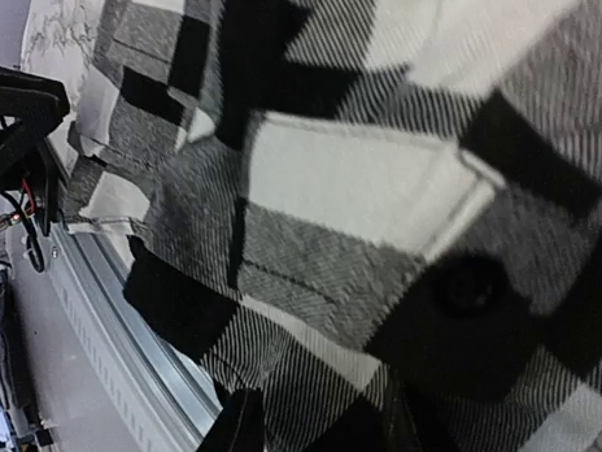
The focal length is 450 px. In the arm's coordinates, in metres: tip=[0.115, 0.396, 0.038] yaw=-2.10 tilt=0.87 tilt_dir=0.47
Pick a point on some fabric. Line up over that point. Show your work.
Fabric: at (379, 99)
Where the gripper would land: (314, 407)
Error right in the image ≈ 0.015 m
Error up in the image ≈ 0.067 m
Image right, in the arm's axes = (cos(yaw), sin(yaw)) = (cos(-2.10), sin(-2.10)) = (-0.505, -0.863)
Image up, in the arm's axes = (-sin(yaw), cos(yaw)) = (0.863, -0.505)
Move = error right × image right + error up × image up = 0.015 × (-0.505, -0.863) + 0.067 × (0.863, -0.505) = (0.050, -0.047) m
Target = tip + move = (0.115, 0.396) + (0.050, -0.047) = (0.165, 0.349) m
Distance to move = √(0.050² + (-0.047)²) = 0.069 m
Lined up before moving (within 0.02 m)? 0.069 ≥ 0.02, so no
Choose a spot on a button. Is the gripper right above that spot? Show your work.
Button: at (469, 282)
Where the gripper would land: (314, 407)
Error right in the image ≈ 0.034 m
Error up in the image ≈ 0.035 m
Image right, in the arm's axes = (cos(yaw), sin(yaw)) = (cos(-2.10), sin(-2.10)) = (-0.505, -0.863)
Image up, in the arm's axes = (-sin(yaw), cos(yaw)) = (0.863, -0.505)
Move = error right × image right + error up × image up = 0.034 × (-0.505, -0.863) + 0.035 × (0.863, -0.505) = (0.013, -0.047) m
Target = tip + move = (0.115, 0.396) + (0.013, -0.047) = (0.128, 0.349) m
Distance to move = √(0.013² + (-0.047)²) = 0.049 m
Lined up (within 0.02 m)? 0.049 ≥ 0.02, so no
